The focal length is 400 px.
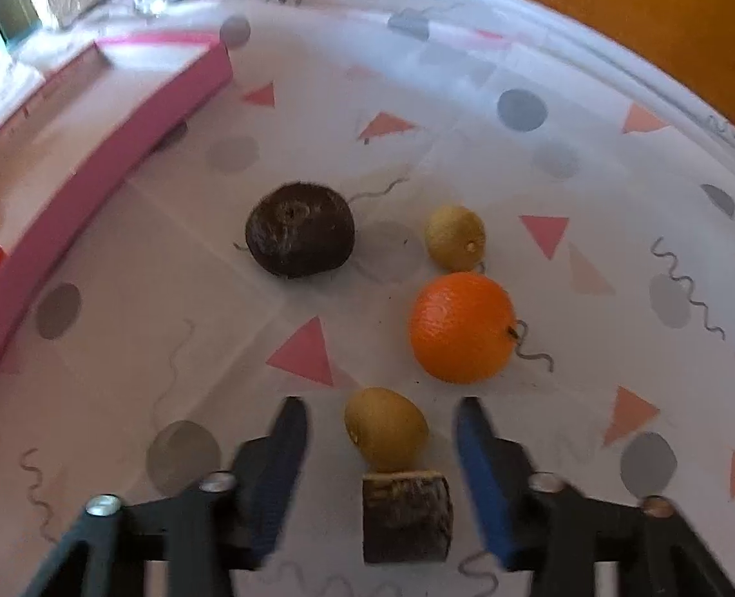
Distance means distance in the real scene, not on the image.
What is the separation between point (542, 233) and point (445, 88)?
113mm

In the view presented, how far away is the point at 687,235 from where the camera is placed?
0.555 ft

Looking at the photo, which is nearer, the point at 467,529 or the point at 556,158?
the point at 467,529

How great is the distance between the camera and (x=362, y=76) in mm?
227

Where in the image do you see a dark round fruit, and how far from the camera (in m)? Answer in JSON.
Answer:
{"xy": [298, 237], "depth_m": 0.148}

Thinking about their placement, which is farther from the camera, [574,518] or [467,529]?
[467,529]

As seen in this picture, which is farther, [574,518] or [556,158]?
[556,158]

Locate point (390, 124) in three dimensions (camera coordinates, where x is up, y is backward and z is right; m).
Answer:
(0.097, -0.206, 0.012)

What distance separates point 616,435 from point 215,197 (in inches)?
8.36

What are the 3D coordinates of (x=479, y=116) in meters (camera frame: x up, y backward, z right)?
(0.107, -0.209, 0.065)

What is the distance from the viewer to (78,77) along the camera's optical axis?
9.67 inches

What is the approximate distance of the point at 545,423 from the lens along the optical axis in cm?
13.6

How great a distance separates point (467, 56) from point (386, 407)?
21.6 cm

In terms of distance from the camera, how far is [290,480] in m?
0.09

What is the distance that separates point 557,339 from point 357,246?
0.10 metres

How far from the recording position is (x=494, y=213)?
0.592 ft

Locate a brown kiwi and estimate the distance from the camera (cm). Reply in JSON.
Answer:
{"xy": [385, 427], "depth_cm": 11.7}

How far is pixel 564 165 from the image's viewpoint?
0.634 feet

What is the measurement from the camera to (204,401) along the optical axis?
139 mm
